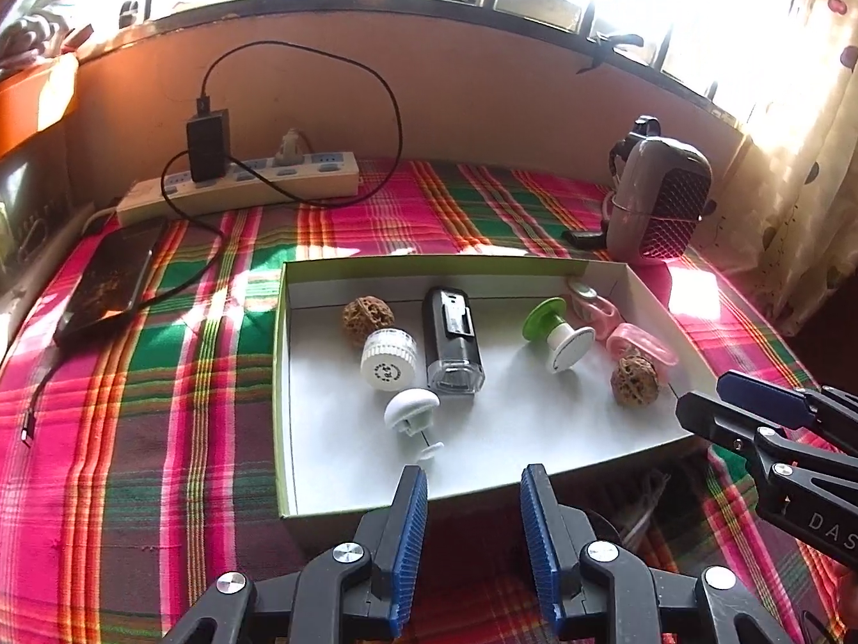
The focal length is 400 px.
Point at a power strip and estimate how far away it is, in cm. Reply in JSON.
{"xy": [242, 188], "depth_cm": 28.8}
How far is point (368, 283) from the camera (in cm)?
22.6
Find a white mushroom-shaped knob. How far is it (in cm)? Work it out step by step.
Pixel: (412, 409)
Edges: (405, 434), (439, 401)
Size in the image = sqrt((439 - 405)^2 + (434 - 401)^2) = 47 px
Physical size ≈ 2.1 cm
Distance from the camera = focal length * physical size / size in the image = 400 * 2.1 / 47 = 17.9 cm
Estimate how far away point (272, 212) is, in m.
0.302
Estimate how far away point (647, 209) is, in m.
0.304
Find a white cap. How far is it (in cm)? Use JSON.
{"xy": [389, 364], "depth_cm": 18.4}
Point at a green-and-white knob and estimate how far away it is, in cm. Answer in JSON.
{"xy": [559, 335], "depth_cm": 21.9}
